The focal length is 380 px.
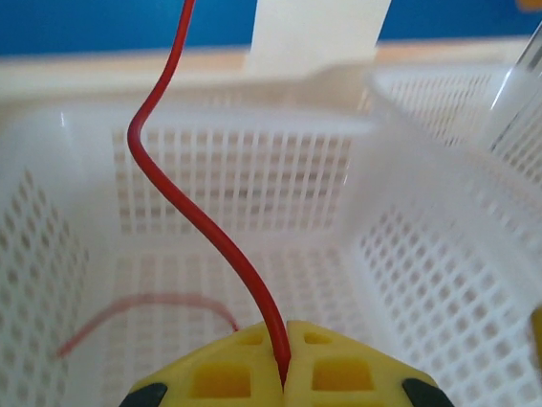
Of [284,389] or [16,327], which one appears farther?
[16,327]

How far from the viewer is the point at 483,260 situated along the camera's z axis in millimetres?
204

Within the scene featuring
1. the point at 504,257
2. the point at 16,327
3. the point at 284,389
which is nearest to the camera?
the point at 284,389

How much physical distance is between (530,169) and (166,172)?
40.7 centimetres

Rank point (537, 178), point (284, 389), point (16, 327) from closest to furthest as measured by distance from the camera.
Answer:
point (284, 389)
point (16, 327)
point (537, 178)

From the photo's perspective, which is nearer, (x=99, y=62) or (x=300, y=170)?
(x=99, y=62)

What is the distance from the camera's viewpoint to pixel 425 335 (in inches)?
9.19

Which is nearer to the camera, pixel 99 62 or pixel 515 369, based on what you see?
pixel 515 369

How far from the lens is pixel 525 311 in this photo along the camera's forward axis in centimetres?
18.0

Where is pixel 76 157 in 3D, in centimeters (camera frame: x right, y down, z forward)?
(-11.7, -2.8, 22.7)

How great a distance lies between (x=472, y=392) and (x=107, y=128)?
258mm

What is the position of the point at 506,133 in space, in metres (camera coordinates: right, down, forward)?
(0.283, -0.084, 0.442)

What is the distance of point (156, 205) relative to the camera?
10.54 inches

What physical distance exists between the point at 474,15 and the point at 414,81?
0.316 feet

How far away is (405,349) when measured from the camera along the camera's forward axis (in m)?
0.244

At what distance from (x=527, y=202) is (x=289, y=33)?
1.056 ft

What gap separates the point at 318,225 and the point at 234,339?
0.759 feet

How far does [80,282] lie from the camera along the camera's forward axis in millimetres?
232

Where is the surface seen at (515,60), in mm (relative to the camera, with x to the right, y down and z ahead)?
(305, -178, 456)

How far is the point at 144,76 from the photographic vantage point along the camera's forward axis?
0.824ft

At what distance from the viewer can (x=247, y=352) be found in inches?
2.94

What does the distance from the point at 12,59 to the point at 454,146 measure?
437mm

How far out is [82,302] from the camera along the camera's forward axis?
22.9 centimetres
